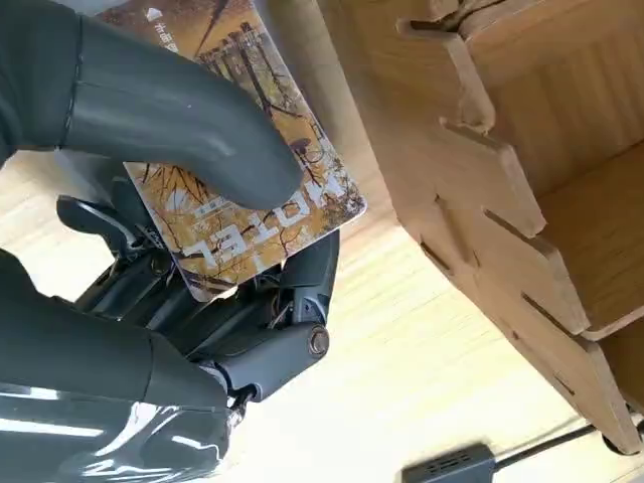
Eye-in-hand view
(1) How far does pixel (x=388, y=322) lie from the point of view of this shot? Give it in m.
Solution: The depth is 0.247 m.
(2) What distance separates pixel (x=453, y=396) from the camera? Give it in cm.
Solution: Maybe 29.8 cm.
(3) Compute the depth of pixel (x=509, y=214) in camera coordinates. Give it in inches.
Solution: Depth: 4.2 in.
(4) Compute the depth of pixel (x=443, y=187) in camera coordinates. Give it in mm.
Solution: Approximately 139 mm.
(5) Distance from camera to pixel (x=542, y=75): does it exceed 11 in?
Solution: No
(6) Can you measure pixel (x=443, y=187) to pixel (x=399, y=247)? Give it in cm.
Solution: About 8.8 cm.
